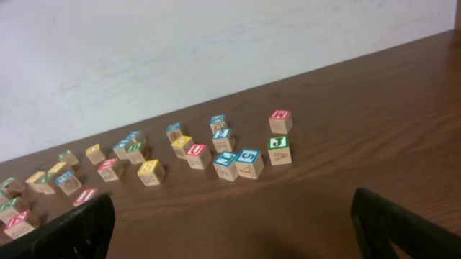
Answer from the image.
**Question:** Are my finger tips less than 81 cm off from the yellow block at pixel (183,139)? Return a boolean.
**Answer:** True

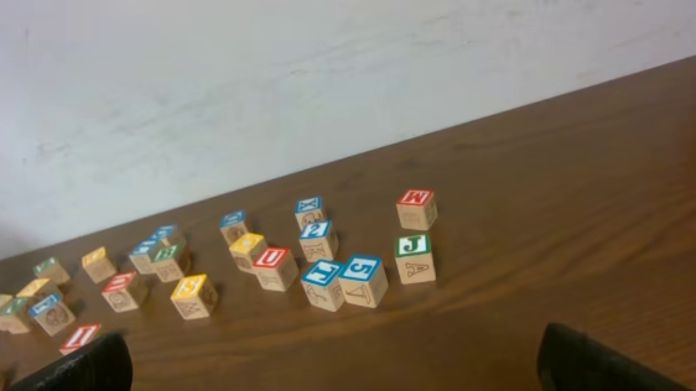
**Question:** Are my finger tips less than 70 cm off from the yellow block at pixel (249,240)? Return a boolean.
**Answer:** True

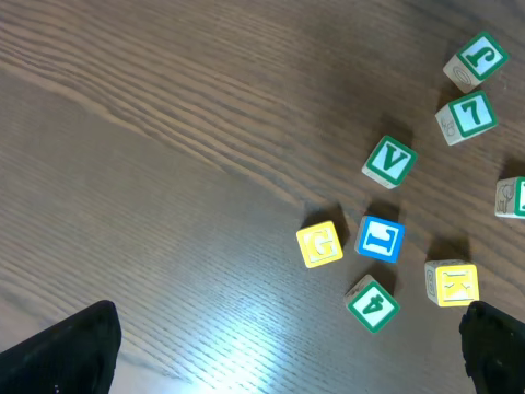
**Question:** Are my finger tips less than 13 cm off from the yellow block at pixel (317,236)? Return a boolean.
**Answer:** False

